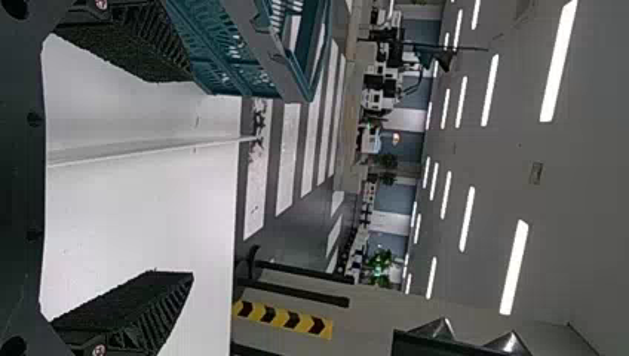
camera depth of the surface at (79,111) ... 29 cm
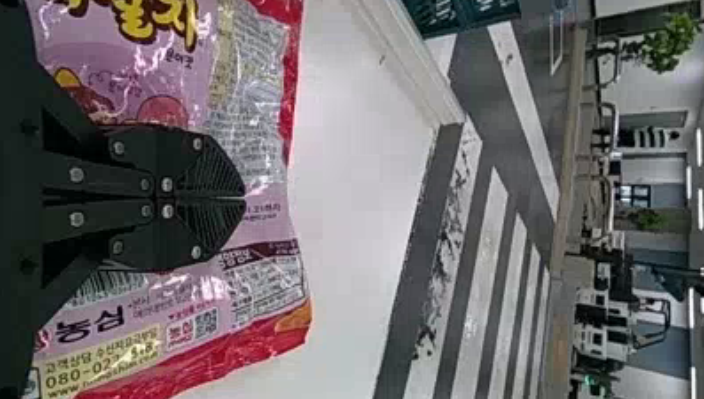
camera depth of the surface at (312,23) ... 31 cm
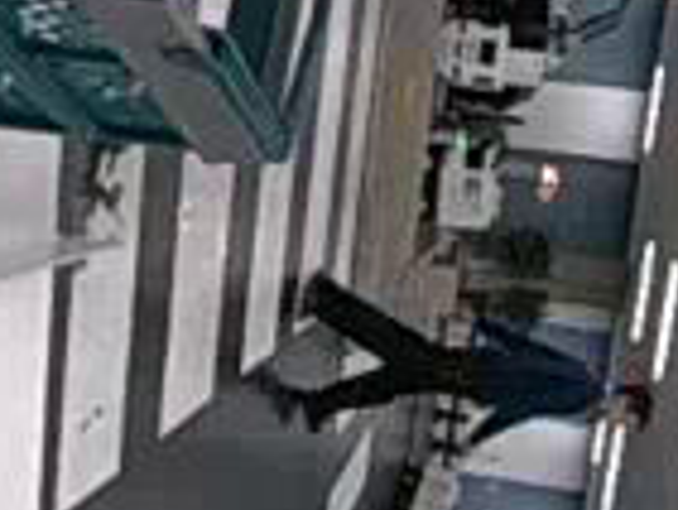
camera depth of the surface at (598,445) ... 1334 cm
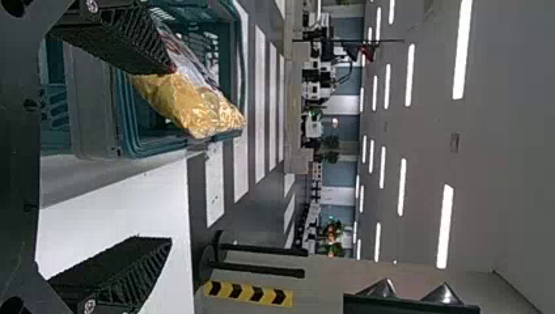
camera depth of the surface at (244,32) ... 338 cm
